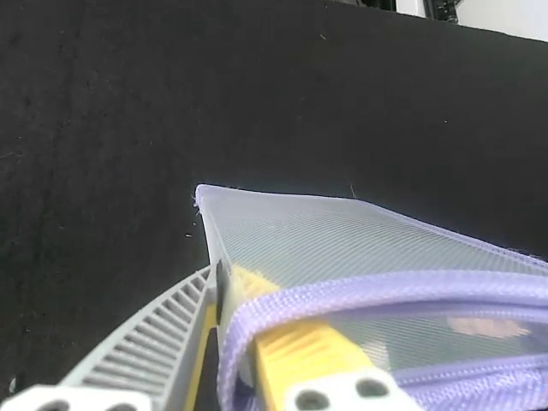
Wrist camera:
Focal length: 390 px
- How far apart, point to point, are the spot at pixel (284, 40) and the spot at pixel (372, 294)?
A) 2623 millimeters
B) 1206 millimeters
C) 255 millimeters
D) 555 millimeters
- C
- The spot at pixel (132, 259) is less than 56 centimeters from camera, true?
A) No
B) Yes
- B
